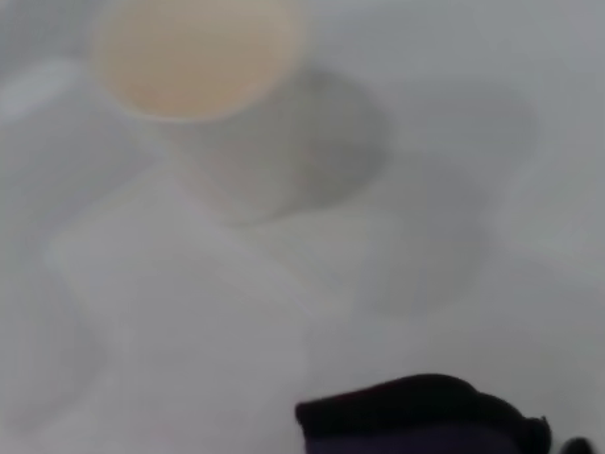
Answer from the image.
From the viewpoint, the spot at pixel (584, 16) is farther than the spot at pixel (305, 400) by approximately seven centimetres.
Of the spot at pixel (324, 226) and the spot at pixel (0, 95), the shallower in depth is the spot at pixel (324, 226).
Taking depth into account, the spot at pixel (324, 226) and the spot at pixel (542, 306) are eight centimetres apart.
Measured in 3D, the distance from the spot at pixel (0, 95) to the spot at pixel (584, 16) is twenty-five centimetres.
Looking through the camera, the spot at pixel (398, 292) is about twenty-eight centimetres away.
